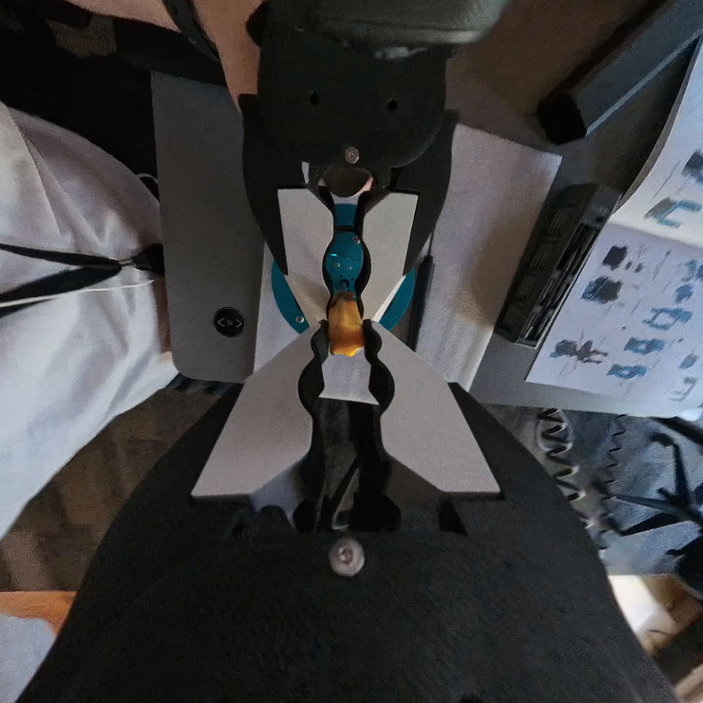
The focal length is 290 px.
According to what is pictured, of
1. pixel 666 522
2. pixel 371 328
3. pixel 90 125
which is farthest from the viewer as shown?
pixel 666 522

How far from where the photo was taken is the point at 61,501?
49.42 inches

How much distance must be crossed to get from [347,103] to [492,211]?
25.5 cm

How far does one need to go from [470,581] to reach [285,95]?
152 millimetres

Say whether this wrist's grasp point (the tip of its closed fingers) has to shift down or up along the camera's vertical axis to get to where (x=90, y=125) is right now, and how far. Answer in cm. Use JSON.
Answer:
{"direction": "up", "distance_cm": 24.9}

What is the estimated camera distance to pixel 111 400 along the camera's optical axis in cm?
29.7

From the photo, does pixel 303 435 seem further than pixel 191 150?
No

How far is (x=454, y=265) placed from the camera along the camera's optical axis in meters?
0.329

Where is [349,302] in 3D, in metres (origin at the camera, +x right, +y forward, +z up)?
(-0.001, 0.159, 0.027)

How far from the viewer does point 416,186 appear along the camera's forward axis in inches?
5.30

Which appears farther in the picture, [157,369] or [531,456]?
[157,369]

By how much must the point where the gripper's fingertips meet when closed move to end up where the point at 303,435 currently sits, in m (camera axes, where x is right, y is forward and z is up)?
(-0.011, -0.076, -0.035)

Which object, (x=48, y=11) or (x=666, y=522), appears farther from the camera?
(x=666, y=522)

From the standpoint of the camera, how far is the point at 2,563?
4.461ft

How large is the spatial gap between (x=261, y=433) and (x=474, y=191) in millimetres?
326

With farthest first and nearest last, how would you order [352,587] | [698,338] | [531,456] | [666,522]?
[666,522]
[698,338]
[531,456]
[352,587]

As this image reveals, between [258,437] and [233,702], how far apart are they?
46 millimetres

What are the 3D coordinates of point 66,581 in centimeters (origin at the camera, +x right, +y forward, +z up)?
(-140.1, 145.2, -113.4)

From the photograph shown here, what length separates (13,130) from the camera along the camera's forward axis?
0.215 metres

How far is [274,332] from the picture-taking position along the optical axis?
0.336 metres

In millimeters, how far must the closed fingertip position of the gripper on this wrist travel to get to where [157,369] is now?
306

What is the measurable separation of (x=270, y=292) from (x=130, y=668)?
11.95 inches

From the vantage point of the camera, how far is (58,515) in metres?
1.283

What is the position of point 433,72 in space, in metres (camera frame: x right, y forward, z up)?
(0.030, 0.109, 0.103)

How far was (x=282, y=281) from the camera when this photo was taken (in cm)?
24.3

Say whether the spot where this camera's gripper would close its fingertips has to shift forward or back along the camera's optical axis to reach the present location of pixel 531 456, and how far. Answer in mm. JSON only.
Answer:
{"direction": "back", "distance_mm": 81}

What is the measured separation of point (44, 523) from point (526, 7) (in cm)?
209.9
